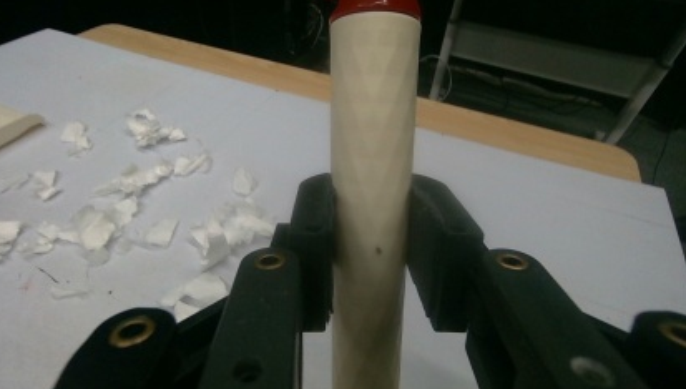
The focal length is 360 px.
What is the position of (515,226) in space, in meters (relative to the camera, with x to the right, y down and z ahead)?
(0.140, 0.026, 0.294)

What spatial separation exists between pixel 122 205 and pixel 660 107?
183.3 cm

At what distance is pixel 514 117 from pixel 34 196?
5.898 ft

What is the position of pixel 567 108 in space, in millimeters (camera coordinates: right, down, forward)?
(1087, -415, 1748)

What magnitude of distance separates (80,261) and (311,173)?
18.7 centimetres

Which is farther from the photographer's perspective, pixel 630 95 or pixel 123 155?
pixel 630 95

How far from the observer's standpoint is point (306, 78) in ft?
1.618

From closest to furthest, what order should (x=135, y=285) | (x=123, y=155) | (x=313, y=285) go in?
(x=313, y=285)
(x=135, y=285)
(x=123, y=155)

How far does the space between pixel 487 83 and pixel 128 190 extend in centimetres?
190.9

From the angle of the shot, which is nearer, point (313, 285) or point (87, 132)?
point (313, 285)

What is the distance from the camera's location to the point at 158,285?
24.1 cm

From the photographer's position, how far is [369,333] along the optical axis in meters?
0.098

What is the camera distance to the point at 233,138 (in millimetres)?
359

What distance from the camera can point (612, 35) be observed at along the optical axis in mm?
1302

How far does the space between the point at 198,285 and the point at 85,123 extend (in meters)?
0.250

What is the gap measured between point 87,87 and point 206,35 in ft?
3.657

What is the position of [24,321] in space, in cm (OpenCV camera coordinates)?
(-19.6, 7.8, 21.9)

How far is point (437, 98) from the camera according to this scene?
1.665 m

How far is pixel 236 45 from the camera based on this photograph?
148.7 centimetres

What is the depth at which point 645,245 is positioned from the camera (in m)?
0.285

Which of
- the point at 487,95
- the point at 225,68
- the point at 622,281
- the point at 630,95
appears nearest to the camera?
the point at 622,281

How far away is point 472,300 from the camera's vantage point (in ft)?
0.246

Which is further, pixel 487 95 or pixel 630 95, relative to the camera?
pixel 487 95
